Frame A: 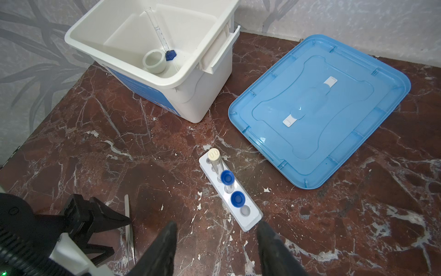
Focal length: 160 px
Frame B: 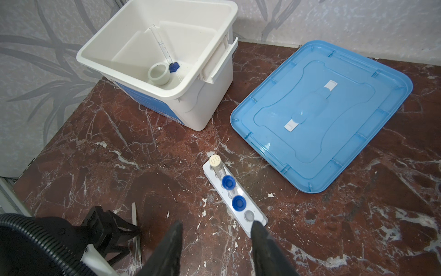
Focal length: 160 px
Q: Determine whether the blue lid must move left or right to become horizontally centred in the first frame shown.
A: Left
